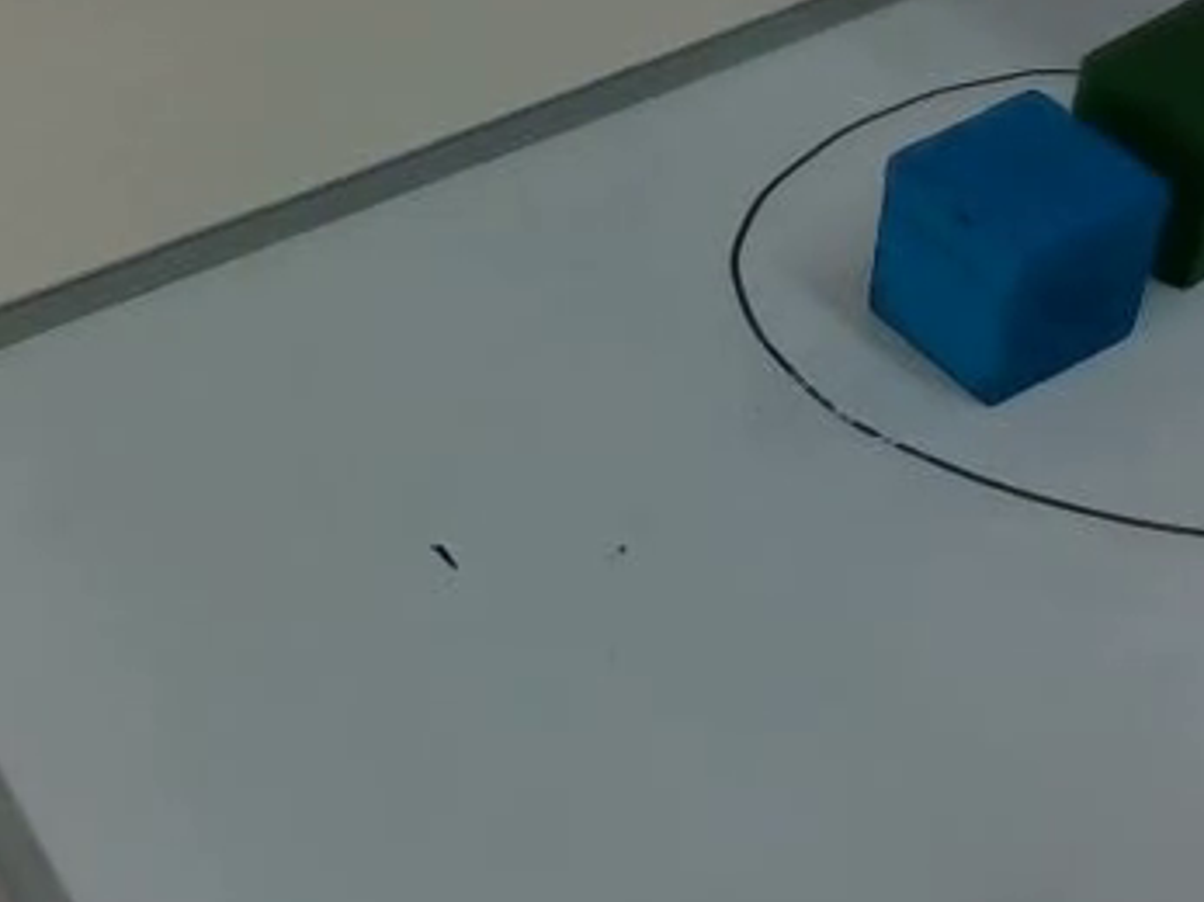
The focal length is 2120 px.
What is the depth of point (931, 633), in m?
0.50
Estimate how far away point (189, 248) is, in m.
0.61
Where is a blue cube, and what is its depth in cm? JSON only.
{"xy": [1021, 223], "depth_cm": 51.8}
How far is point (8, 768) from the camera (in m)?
0.49
